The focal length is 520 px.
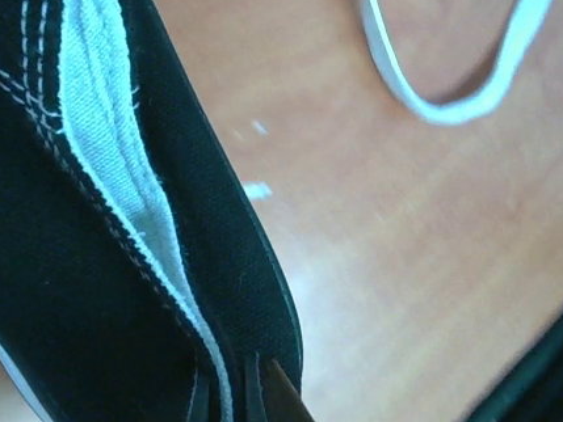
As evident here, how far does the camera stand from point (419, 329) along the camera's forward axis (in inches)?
7.44

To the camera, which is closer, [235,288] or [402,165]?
[235,288]

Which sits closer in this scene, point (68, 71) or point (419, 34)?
point (68, 71)

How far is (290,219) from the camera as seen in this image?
0.163 meters

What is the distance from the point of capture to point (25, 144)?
3.42 inches

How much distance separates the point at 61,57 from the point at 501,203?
17.7cm

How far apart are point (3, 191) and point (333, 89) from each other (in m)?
0.113

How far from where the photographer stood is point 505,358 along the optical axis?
8.29 inches

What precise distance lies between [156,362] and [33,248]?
31mm

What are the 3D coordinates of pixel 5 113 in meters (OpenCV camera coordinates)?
(-0.048, -0.017, 0.085)

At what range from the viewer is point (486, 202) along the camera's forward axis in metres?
0.205

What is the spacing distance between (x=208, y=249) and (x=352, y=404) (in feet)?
0.329

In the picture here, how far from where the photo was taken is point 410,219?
0.187m

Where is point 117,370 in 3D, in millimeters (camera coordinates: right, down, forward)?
(-31, 30, 94)

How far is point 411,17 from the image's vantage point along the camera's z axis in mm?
185

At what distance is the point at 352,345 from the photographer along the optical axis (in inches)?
6.88

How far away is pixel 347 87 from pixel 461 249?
0.076m

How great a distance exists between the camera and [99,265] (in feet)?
0.297

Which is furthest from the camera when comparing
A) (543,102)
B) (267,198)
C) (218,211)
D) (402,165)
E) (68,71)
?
(543,102)

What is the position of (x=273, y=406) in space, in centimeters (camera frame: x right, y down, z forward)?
(-0.1, 2.8, 7.3)

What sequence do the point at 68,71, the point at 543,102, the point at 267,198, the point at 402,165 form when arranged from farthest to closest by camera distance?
the point at 543,102 > the point at 402,165 > the point at 267,198 > the point at 68,71

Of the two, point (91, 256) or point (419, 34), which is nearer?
point (91, 256)

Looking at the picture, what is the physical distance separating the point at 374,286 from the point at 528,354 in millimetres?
84
